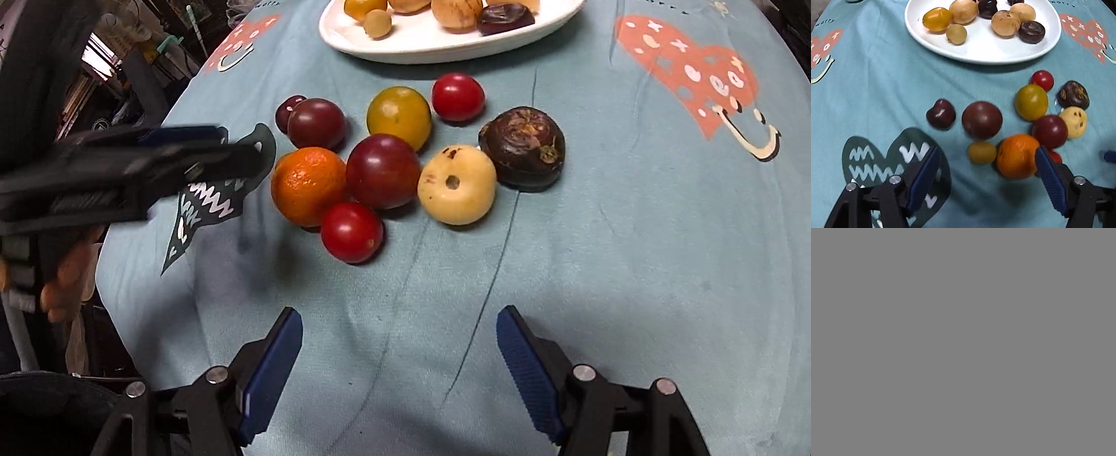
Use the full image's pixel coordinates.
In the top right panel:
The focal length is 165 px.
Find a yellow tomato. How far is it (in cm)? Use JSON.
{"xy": [1032, 102], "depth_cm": 16.8}
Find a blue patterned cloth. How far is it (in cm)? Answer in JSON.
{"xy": [879, 84], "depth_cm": 17.9}
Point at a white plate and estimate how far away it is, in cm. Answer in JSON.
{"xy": [982, 52], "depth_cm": 21.5}
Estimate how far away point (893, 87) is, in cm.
18.0
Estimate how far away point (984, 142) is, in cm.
15.8
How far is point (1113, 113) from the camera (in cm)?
21.6
